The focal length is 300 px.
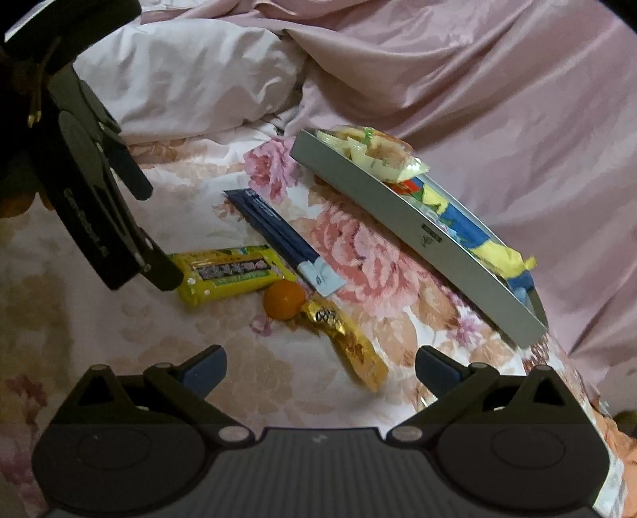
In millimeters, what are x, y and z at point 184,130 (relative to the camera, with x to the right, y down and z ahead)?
(-173, -185, 308)

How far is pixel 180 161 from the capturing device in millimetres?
338

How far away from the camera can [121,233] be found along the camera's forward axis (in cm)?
10.3

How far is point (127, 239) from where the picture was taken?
108mm

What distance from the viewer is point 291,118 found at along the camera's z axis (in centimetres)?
46.2

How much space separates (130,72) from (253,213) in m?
0.225

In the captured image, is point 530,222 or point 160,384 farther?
point 530,222

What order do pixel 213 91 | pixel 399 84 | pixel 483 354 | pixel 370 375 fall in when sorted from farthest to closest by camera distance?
pixel 399 84
pixel 213 91
pixel 483 354
pixel 370 375

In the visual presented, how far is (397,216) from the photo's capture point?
280mm

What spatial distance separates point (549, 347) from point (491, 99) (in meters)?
0.468

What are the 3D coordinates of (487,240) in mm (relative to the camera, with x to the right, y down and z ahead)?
(291, -65, 457)

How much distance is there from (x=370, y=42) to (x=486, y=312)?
50.2 cm

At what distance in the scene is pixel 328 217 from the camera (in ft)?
1.118

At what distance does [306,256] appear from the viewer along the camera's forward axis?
29.8cm

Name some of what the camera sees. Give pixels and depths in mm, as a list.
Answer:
- bedspread (279, 379): 212 mm

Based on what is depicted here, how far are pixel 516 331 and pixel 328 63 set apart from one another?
1.441ft

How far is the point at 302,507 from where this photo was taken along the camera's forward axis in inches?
1.42

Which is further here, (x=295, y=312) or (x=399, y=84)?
(x=399, y=84)
